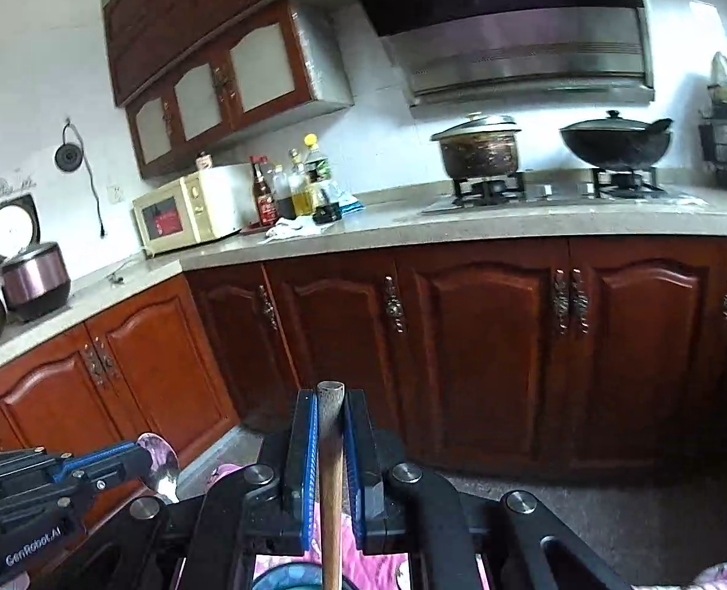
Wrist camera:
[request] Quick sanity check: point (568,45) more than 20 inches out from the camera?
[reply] yes
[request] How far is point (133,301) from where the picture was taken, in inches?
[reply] 40.3 inches
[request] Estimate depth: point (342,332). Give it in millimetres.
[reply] 1009 millimetres
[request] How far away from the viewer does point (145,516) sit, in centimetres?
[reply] 5.5 centimetres
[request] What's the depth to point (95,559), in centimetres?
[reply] 4.0 centimetres
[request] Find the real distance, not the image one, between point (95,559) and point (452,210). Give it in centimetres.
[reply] 87.4 centimetres
